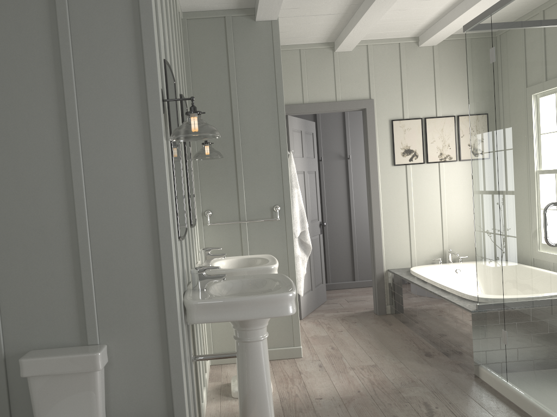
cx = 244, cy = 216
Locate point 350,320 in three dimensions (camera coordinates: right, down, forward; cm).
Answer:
(106, 105, 484)

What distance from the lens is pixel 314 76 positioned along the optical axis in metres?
4.79

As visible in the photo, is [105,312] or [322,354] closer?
[105,312]

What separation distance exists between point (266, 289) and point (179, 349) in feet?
2.36

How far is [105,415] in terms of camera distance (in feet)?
6.63

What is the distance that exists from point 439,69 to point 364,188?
5.94ft

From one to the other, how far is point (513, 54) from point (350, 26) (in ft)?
5.82

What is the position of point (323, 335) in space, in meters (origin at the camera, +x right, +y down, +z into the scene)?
(0.72, 1.10, 4.41)

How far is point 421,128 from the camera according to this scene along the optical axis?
4.84 meters

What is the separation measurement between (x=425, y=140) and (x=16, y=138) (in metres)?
4.02

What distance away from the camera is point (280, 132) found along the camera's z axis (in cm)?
378

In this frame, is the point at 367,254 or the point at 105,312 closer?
the point at 105,312

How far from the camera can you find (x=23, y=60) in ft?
6.48

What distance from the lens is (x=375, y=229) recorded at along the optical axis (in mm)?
4876

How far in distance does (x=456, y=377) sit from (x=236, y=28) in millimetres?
3011

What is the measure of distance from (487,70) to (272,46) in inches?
61.7

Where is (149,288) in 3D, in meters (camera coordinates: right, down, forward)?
(-0.40, 0.31, 2.04)

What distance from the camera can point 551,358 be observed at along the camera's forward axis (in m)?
2.53

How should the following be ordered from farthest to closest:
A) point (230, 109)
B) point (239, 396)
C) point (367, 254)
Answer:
point (367, 254), point (230, 109), point (239, 396)

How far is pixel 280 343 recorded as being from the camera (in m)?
3.88

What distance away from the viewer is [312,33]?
4445mm

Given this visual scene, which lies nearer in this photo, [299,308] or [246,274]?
[246,274]

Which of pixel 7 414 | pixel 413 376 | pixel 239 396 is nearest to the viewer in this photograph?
pixel 7 414
